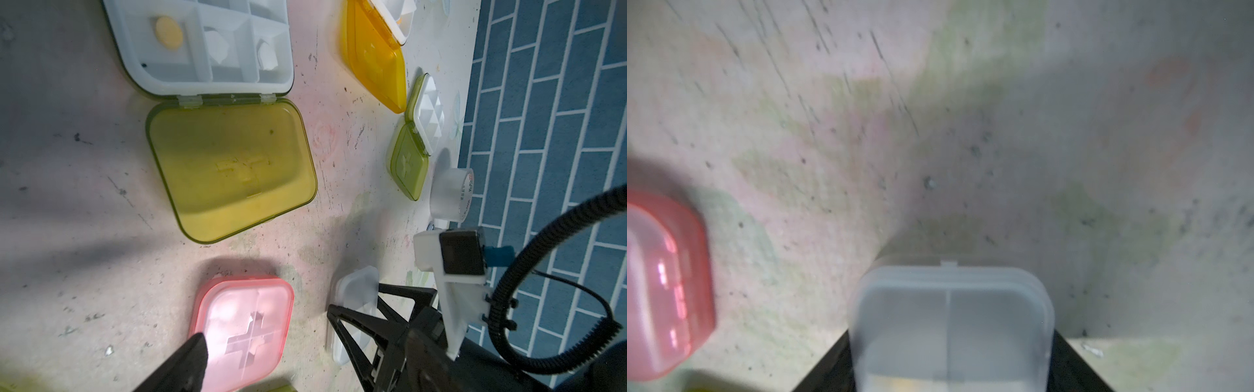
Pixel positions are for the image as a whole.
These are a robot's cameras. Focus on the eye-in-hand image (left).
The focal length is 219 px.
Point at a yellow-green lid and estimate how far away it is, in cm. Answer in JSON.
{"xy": [230, 169], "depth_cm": 14.0}
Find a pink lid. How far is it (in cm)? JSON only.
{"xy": [242, 329], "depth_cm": 14.7}
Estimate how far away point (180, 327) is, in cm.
13.8
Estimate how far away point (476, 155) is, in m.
0.512
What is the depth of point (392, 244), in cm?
32.3
